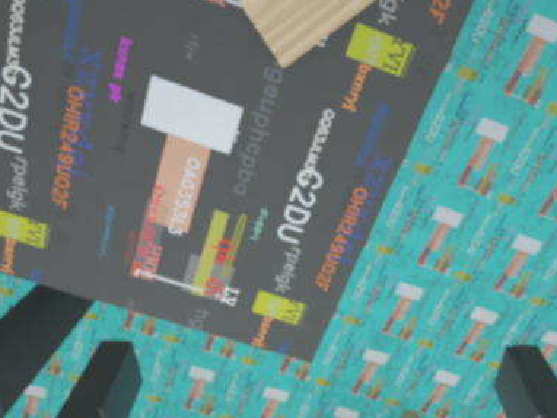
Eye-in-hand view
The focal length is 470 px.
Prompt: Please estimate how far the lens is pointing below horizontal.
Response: 71 degrees

